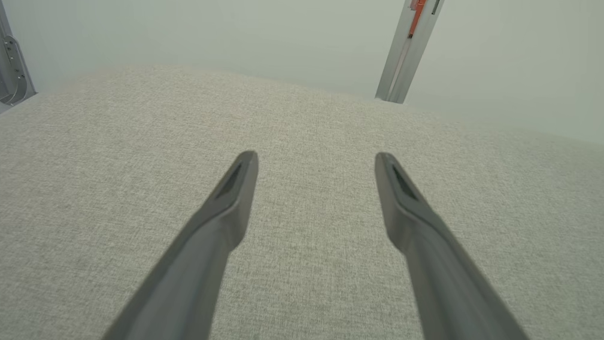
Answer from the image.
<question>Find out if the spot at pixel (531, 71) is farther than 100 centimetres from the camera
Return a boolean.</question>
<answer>false</answer>
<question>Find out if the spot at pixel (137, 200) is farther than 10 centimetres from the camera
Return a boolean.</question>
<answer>true</answer>
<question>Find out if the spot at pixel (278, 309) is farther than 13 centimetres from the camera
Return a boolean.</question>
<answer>true</answer>
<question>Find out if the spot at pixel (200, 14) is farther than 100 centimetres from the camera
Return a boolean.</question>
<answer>false</answer>
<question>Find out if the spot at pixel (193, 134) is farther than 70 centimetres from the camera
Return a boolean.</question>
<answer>false</answer>
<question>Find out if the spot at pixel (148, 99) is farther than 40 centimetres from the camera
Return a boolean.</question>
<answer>false</answer>
